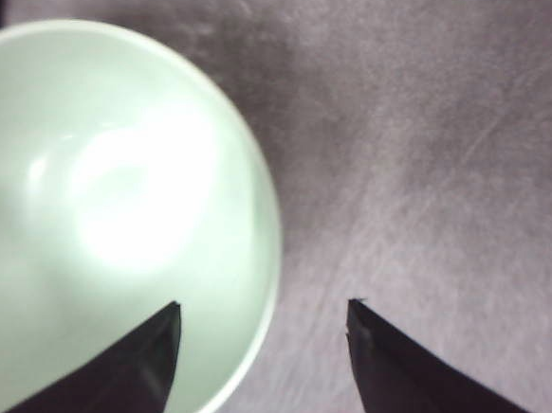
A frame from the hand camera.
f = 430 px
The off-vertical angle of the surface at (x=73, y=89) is 9 degrees.
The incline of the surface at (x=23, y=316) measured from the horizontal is 67 degrees.
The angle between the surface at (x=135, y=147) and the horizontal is 0 degrees.
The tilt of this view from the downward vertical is 8 degrees.
